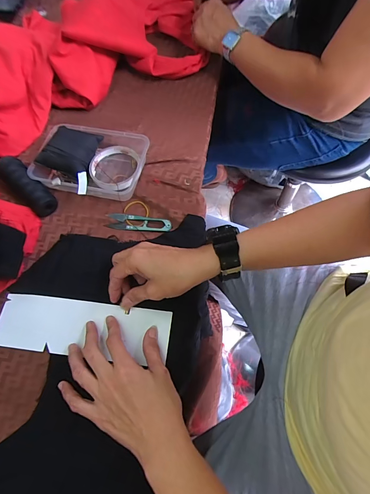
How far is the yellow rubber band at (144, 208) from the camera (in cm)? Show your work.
Endpoints: (127, 221), (149, 210)
Physical size ~ 3.9 cm
Apparent size = sqrt((149 - 127)**2 + (221 - 210)**2) = 25 px
Focal length ~ 290 px
Depth = focal length * physical size / apparent size = 290 * 3.9 / 25 = 45.2 cm
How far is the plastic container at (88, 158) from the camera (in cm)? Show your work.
Endpoints: (38, 153), (142, 170)
Physical size ~ 17.3 cm
Apparent size = sqrt((142 - 38)**2 + (170 - 153)**2) = 105 px
Depth = focal length * physical size / apparent size = 290 * 17.3 / 105 = 47.8 cm
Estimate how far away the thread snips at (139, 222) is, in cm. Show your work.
Endpoints: (108, 217), (171, 225)
Physical size ~ 9.9 cm
Apparent size = sqrt((171 - 108)**2 + (225 - 217)**2) = 64 px
Depth = focal length * physical size / apparent size = 290 * 9.9 / 64 = 44.9 cm
